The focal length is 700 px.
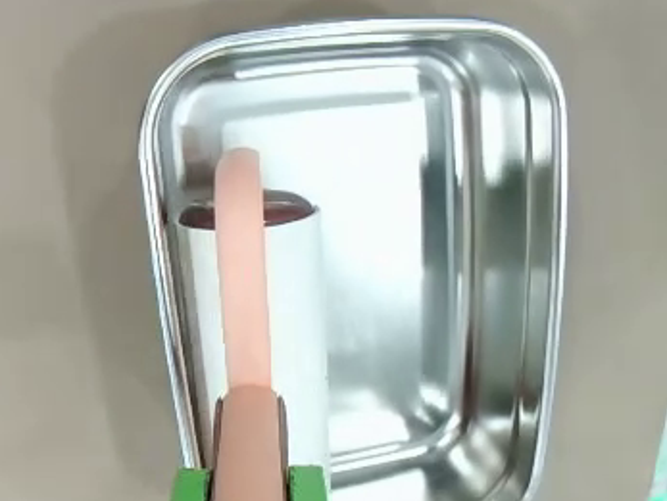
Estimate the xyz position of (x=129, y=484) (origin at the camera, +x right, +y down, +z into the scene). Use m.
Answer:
(-0.081, 0.094, 0.260)

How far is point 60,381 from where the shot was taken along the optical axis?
24.1cm

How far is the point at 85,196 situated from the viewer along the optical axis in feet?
0.748

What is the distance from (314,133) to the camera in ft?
0.801

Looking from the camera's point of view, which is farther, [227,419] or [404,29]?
[404,29]

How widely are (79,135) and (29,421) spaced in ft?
0.363

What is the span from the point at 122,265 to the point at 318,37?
0.109 m

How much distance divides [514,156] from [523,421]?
9.5 centimetres

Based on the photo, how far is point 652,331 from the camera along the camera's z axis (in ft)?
1.034

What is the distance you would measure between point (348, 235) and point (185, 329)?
8.4 cm

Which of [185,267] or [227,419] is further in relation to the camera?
[185,267]

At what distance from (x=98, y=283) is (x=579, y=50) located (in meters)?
0.207

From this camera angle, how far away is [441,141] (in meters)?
0.258

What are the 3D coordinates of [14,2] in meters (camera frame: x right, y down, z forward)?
(-0.102, -0.085, 0.204)

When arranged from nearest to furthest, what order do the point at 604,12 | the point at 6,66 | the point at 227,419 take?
1. the point at 227,419
2. the point at 6,66
3. the point at 604,12

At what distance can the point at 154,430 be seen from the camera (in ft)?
0.843

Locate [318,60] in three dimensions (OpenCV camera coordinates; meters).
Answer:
(-0.004, -0.064, 0.230)

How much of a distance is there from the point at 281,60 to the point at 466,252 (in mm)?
101

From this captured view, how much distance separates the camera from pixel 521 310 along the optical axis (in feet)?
0.796

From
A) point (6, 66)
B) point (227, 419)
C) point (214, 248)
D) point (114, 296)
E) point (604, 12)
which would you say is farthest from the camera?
point (604, 12)

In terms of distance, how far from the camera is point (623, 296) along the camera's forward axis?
30.3 cm

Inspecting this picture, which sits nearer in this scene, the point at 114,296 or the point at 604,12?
the point at 114,296

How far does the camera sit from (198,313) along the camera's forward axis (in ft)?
0.618
